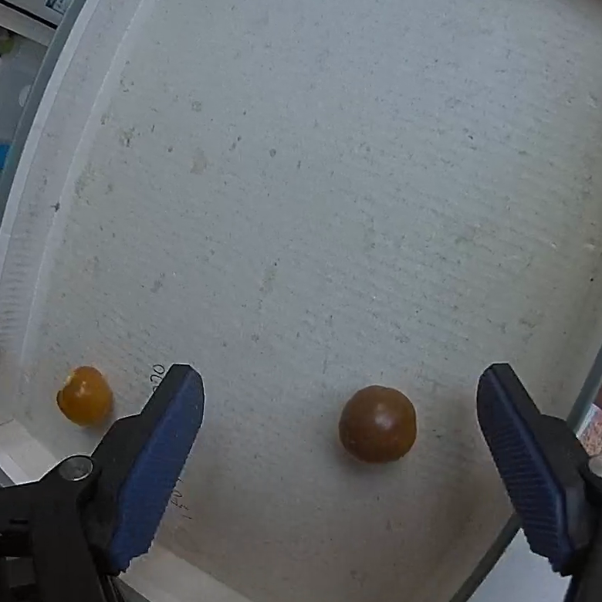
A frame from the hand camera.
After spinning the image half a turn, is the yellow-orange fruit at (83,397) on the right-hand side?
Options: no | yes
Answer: yes
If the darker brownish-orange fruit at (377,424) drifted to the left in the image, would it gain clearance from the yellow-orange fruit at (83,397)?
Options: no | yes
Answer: no
